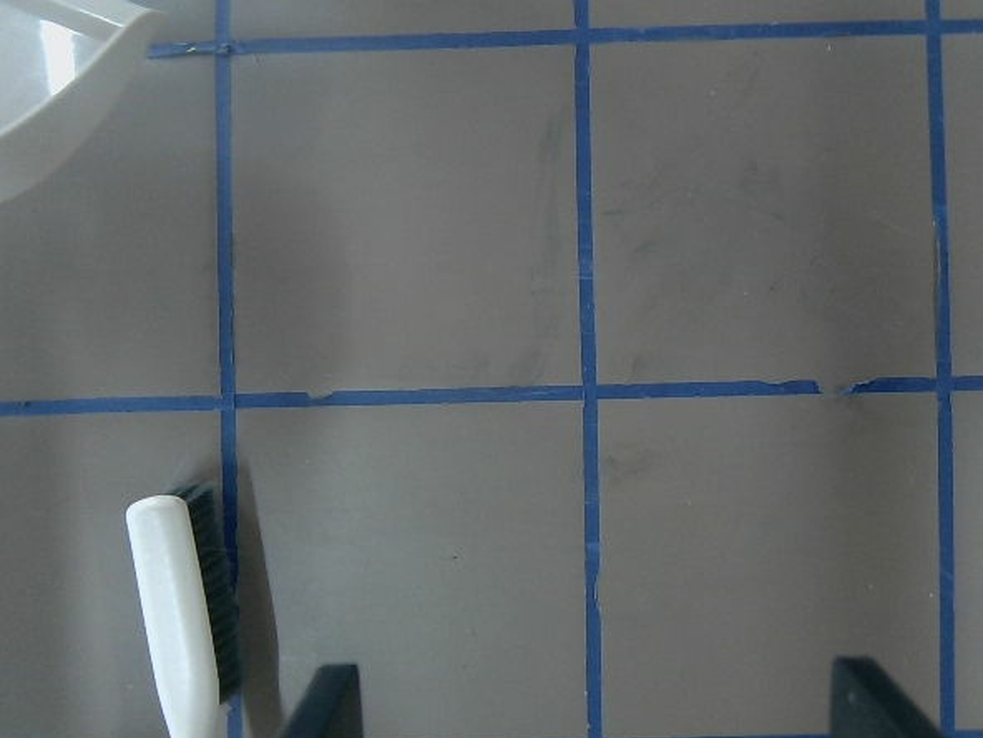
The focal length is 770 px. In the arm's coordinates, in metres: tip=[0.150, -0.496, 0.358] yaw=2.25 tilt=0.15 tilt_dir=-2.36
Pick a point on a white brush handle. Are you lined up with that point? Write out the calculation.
White brush handle: at (160, 527)
Where the gripper would land: (564, 513)
Error right in the picture ≈ -0.246 m
Error up in the picture ≈ 0.001 m
Picture right, in the arm's axes = (cos(yaw), sin(yaw)) = (cos(2.25), sin(2.25)) = (-0.628, 0.778)
Picture up, in the arm's axes = (-sin(yaw), cos(yaw)) = (-0.778, -0.628)
Move = error right × picture right + error up × picture up = -0.246 × (-0.628, 0.778) + 0.001 × (-0.778, -0.628) = (0.154, -0.192) m
New position = tip + move = (0.150, -0.496) + (0.154, -0.192) = (0.304, -0.688) m
Length of the move = √(0.154² + (-0.192)²) = 0.246 m
Lined up (within 0.02 m)? 0.246 ≥ 0.02, so no
